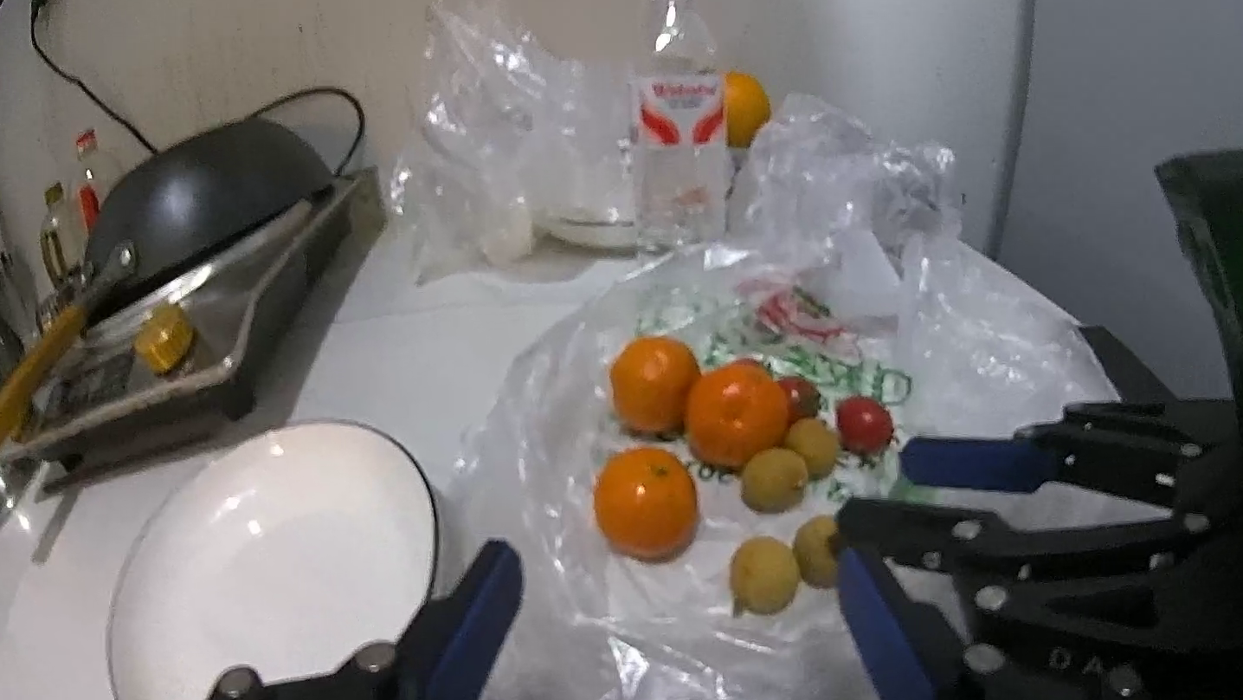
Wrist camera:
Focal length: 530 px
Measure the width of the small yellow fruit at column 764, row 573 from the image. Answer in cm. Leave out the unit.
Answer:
2.5
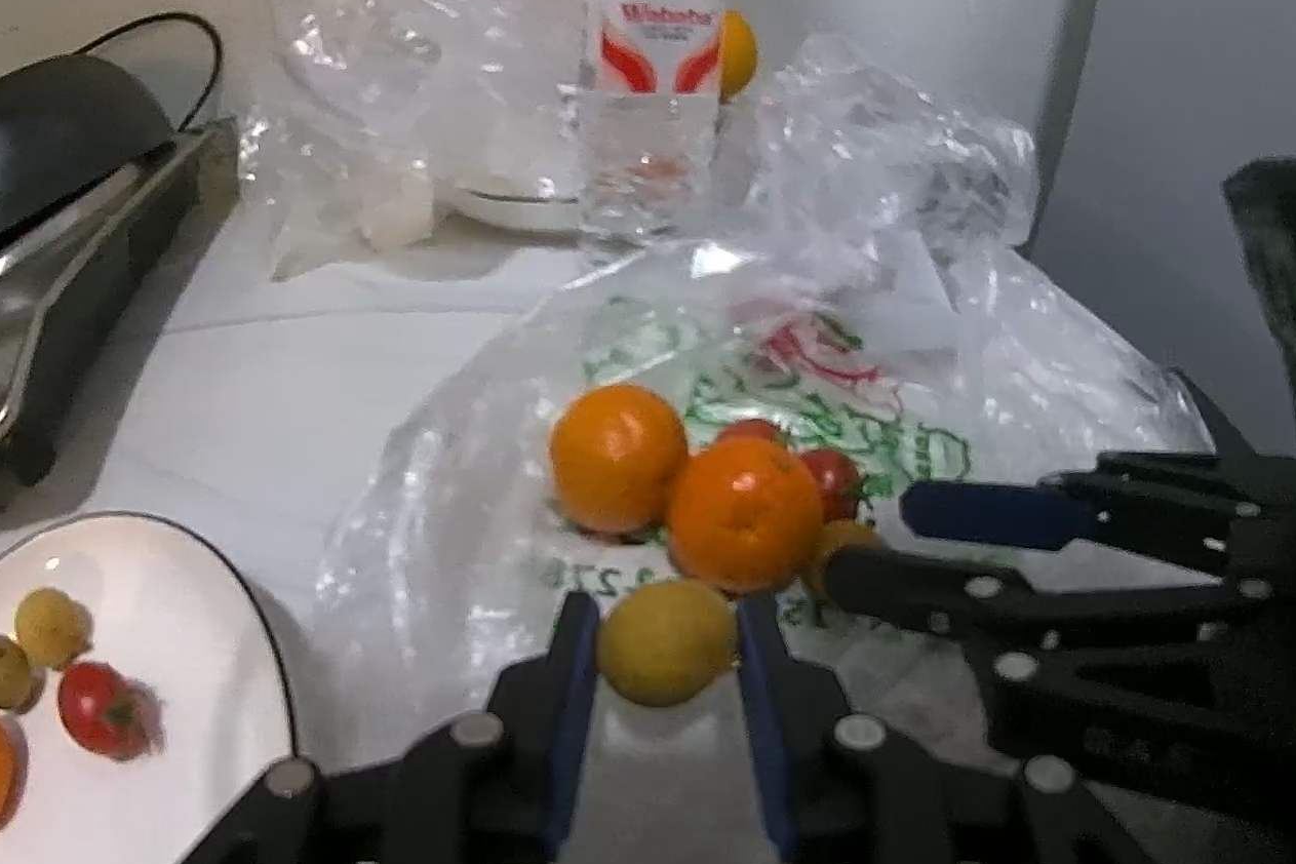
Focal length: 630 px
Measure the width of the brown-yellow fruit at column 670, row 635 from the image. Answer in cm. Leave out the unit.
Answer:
2.6
